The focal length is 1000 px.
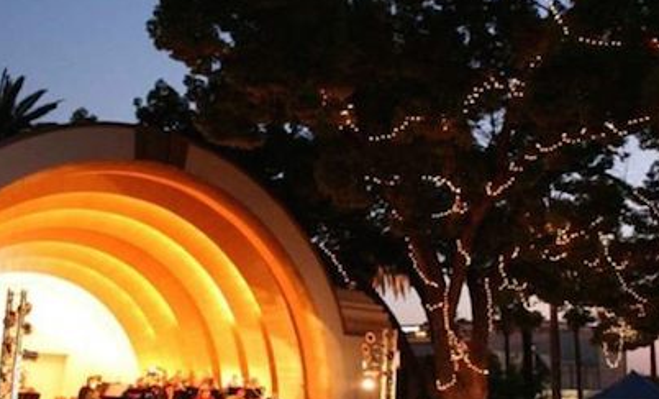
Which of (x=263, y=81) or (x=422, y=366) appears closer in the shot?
(x=263, y=81)

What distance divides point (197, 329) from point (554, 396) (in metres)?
13.3

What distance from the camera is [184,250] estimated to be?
2449 cm

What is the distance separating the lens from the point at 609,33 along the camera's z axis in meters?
19.0

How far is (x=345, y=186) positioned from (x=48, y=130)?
607 cm

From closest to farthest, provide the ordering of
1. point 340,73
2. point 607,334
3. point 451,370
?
point 340,73 → point 451,370 → point 607,334

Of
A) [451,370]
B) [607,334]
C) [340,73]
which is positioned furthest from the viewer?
[607,334]

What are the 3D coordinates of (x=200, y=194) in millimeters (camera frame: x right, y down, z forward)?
(-2892, -111, 22360)

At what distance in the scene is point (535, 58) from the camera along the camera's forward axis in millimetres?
19082

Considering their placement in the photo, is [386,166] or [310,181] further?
[310,181]

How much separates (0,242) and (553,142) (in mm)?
12342

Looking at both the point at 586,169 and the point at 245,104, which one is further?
the point at 586,169

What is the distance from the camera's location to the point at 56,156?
1914 centimetres

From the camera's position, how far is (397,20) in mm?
20157

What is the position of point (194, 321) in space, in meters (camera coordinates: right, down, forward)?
(-3.52, 3.15, 25.95)

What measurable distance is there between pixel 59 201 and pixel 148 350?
653 cm

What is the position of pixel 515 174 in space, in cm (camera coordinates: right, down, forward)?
(395, -52, 2135)

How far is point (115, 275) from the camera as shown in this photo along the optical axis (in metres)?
25.6

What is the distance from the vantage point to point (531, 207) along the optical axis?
2214 centimetres

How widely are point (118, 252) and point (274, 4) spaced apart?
9166 millimetres

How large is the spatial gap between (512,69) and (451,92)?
1.29 m

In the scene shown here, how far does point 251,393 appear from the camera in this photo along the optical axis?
72.3ft

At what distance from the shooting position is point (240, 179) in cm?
2279
